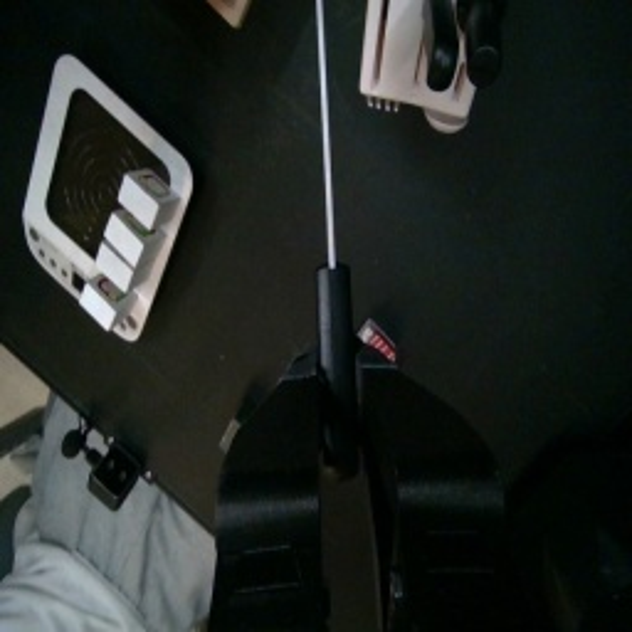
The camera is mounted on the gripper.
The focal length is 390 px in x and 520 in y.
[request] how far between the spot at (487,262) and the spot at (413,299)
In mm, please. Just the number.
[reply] 72
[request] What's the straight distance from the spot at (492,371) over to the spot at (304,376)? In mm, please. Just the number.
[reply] 326
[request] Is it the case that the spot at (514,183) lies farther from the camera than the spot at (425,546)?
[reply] Yes
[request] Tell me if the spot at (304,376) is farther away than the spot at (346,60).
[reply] No
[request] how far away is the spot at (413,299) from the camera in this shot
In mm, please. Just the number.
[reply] 380
